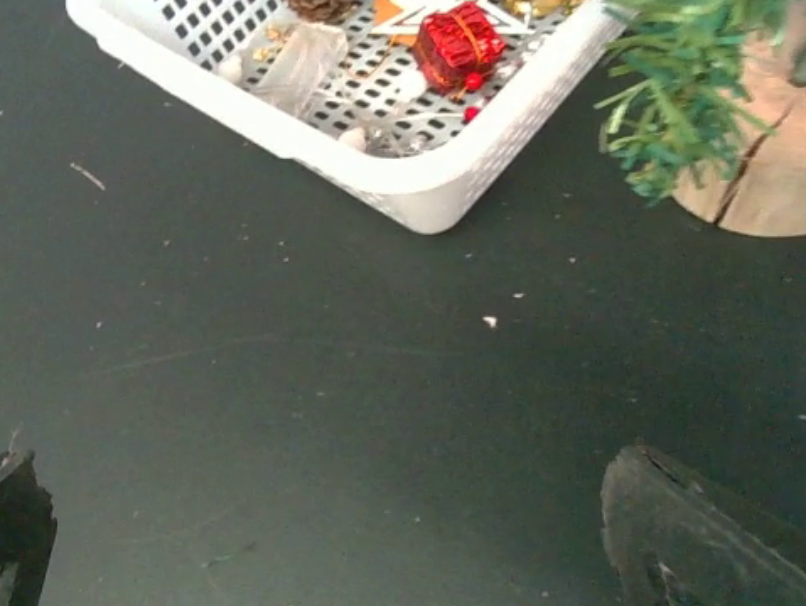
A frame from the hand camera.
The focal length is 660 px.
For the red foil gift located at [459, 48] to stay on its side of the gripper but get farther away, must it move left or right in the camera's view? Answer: right
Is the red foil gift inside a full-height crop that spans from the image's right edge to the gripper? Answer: yes
